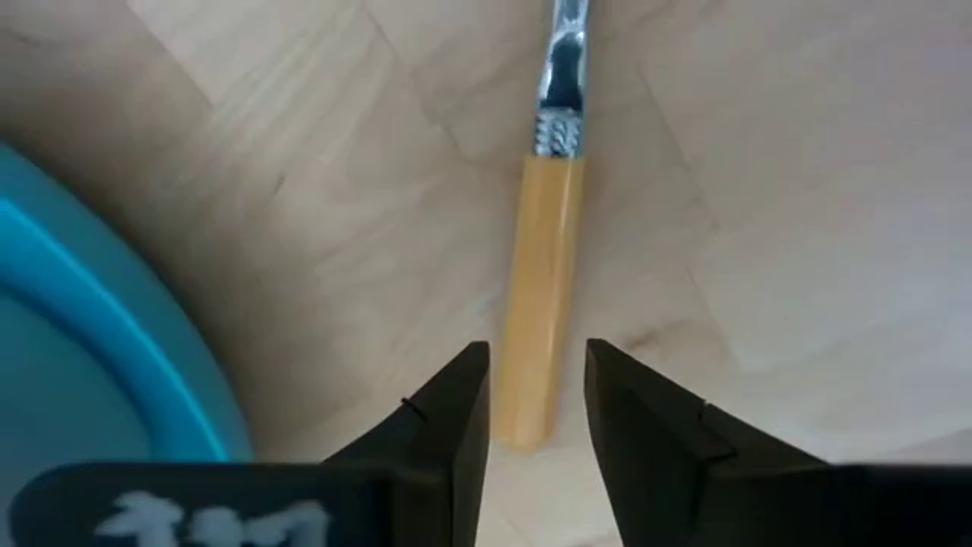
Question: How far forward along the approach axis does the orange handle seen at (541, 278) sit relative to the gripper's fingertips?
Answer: 2.4 centimetres.

